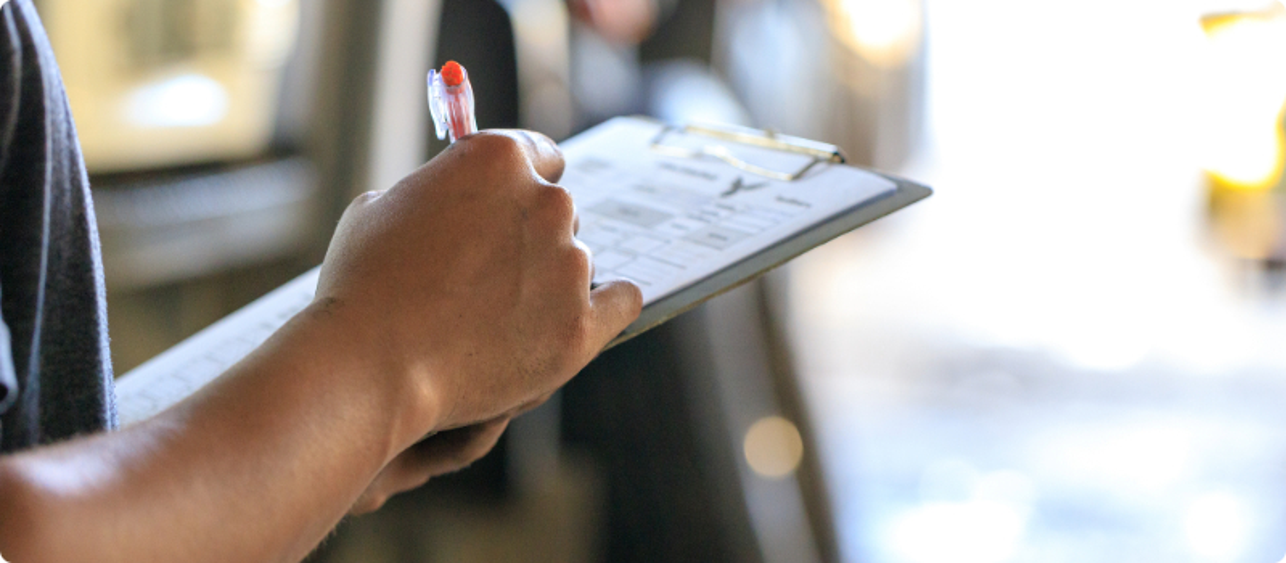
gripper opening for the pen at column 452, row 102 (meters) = 0.012
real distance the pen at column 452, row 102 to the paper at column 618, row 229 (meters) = 0.096
